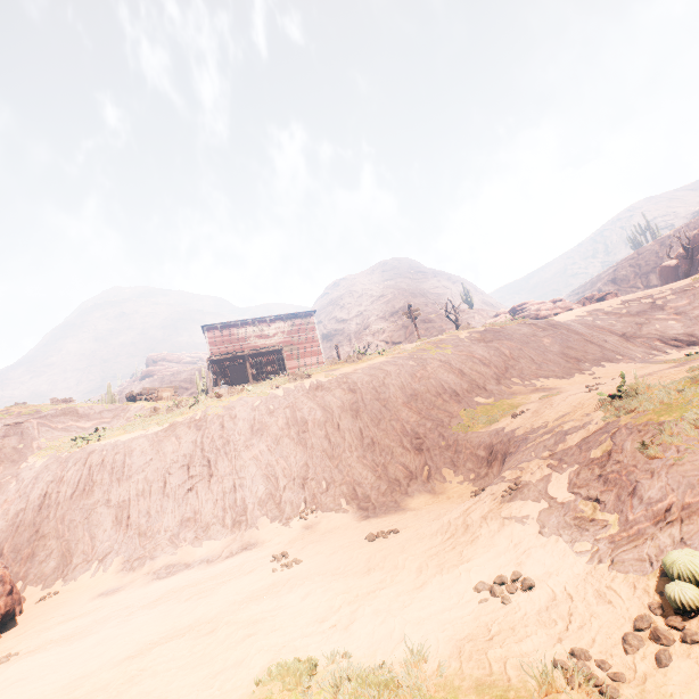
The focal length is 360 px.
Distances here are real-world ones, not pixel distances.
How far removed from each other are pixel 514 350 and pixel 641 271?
52.7 metres

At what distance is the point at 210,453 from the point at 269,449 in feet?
7.45

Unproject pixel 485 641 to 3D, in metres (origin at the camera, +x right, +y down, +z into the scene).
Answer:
(1.46, 3.15, 3.95)

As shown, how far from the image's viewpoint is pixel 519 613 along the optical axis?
4243 mm

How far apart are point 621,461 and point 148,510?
13921 millimetres

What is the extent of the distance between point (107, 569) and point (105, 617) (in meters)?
4.28

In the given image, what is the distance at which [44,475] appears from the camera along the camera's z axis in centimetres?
1449

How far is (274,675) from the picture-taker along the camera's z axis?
161 inches

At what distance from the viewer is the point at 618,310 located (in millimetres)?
27770

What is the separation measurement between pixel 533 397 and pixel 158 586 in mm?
13351

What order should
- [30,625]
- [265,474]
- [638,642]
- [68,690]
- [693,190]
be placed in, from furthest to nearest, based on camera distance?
1. [693,190]
2. [265,474]
3. [30,625]
4. [68,690]
5. [638,642]

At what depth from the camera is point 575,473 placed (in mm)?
6196

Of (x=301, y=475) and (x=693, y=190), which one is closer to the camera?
(x=301, y=475)

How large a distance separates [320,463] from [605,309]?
27165mm

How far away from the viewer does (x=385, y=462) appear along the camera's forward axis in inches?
525

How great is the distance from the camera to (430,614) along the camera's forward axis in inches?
186

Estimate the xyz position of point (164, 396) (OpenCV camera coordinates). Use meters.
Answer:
(-12.99, 3.34, 25.37)

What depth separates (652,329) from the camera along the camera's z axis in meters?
23.9

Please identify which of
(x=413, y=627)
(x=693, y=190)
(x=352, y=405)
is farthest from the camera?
(x=693, y=190)

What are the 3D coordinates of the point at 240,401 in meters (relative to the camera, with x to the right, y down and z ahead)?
(-5.01, 2.40, 16.69)

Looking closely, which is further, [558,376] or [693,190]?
[693,190]

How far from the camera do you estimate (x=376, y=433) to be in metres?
14.4

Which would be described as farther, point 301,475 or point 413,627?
point 301,475
